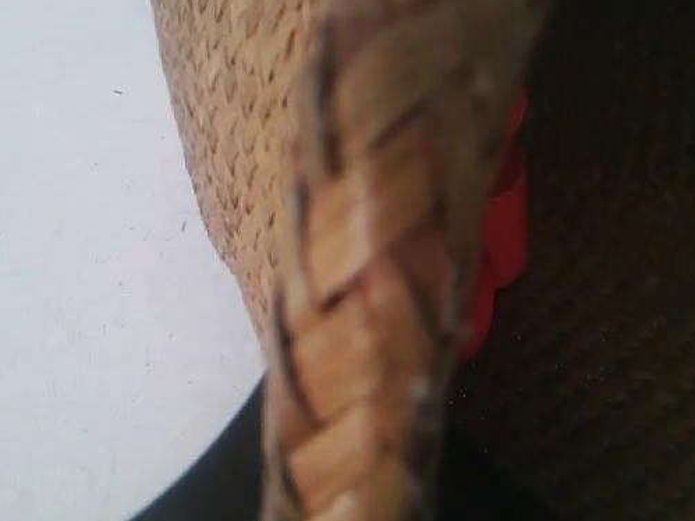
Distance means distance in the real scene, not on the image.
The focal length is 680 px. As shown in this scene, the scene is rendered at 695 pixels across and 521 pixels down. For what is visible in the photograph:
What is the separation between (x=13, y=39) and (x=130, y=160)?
102 mm

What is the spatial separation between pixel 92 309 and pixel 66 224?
0.050 meters

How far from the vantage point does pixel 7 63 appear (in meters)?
0.390

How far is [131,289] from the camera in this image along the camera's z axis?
1.211ft

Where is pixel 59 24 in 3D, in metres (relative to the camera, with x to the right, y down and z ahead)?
(-0.177, -0.144, 0.409)

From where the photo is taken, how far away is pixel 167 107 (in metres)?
0.414

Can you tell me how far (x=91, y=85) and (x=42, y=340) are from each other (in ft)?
0.509

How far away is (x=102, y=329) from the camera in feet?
1.171

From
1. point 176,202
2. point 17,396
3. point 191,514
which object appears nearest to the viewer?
point 191,514

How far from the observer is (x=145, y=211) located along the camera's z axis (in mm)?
387

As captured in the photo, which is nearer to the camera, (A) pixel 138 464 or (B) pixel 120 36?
(A) pixel 138 464

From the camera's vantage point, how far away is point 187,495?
0.075 meters

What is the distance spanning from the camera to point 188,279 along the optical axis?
1.251 feet

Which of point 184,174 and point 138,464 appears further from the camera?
point 184,174

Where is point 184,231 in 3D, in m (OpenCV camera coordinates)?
(-0.093, -0.016, 0.390)

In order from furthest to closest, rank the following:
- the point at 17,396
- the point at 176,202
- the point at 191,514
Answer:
the point at 176,202 → the point at 17,396 → the point at 191,514

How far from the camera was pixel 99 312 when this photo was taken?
0.359m

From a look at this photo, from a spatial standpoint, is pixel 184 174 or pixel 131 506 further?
pixel 184 174

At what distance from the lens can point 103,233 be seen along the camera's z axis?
37.4 centimetres

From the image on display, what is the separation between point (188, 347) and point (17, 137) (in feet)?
0.499

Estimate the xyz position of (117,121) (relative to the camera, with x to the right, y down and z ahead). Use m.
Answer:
(-0.136, -0.082, 0.400)

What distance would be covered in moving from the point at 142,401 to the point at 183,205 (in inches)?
4.40

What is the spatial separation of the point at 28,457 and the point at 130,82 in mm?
218
